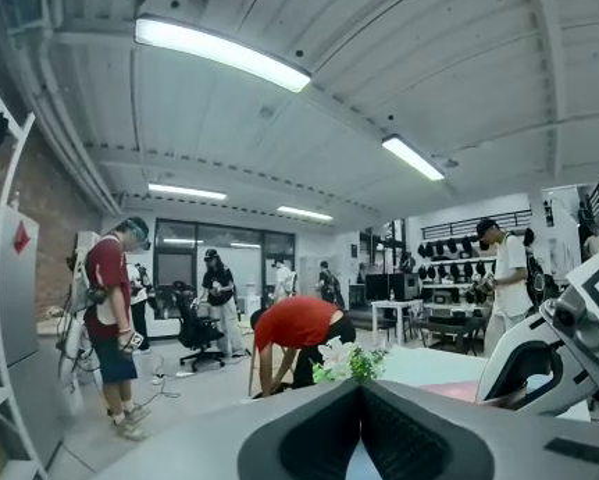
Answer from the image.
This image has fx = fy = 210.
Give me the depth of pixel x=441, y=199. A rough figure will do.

~12 feet

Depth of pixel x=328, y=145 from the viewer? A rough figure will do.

~9 feet

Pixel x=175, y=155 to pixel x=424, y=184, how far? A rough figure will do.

~13 feet

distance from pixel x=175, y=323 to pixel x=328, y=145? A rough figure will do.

~15 feet

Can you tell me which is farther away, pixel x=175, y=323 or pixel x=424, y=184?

pixel x=175, y=323

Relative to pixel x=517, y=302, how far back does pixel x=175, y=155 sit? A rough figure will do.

~6 feet

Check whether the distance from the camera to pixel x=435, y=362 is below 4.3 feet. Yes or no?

yes

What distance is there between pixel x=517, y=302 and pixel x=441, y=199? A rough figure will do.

~10 feet

